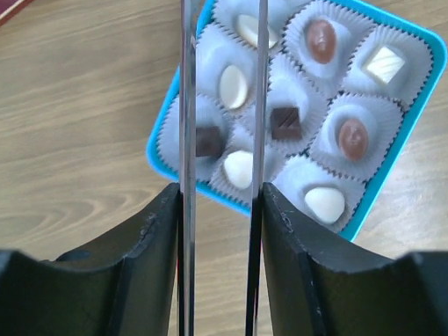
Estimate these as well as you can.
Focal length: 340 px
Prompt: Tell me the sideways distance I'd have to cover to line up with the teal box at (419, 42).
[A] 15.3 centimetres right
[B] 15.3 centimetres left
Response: [A] 15.3 centimetres right

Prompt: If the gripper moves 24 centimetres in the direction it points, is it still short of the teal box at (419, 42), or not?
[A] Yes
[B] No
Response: [B] No

